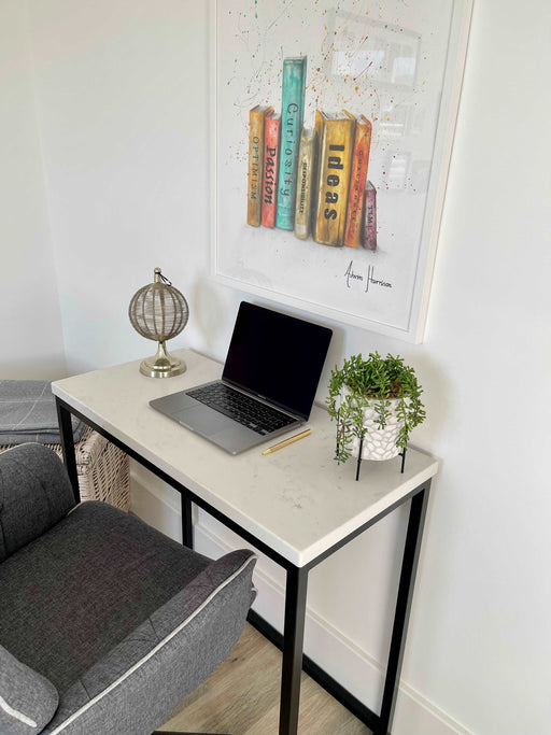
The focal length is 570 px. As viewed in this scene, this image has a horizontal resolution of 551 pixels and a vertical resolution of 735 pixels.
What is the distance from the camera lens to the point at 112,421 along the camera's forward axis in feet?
4.17

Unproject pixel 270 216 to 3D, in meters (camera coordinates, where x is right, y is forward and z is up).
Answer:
(-0.01, 1.33, 0.35)

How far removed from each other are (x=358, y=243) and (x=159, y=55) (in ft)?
2.74

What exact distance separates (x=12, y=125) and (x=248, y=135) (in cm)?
121

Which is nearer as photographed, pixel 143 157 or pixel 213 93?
pixel 213 93

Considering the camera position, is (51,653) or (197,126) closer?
(51,653)

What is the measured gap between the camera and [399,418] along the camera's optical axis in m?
1.05

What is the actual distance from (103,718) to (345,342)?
847mm

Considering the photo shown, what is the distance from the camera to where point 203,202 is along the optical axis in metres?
1.55

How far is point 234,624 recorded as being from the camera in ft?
3.29

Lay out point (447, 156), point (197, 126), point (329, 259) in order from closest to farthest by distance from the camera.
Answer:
1. point (447, 156)
2. point (329, 259)
3. point (197, 126)

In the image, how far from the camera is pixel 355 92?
43.1 inches

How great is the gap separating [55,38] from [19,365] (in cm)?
122

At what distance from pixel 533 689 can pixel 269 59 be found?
4.66 ft

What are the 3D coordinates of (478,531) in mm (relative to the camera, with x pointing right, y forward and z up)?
(415, 1165, -335)

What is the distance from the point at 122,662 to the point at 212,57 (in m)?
1.28

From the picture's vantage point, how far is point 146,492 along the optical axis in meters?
2.06

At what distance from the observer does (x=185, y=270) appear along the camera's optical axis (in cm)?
168

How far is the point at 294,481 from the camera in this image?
108 centimetres

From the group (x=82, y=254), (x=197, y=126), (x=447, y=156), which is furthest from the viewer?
(x=82, y=254)

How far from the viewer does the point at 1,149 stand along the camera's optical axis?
81.6 inches

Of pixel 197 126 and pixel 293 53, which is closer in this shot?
pixel 293 53

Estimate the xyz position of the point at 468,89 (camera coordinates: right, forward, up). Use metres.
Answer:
(0.33, 0.97, 0.47)
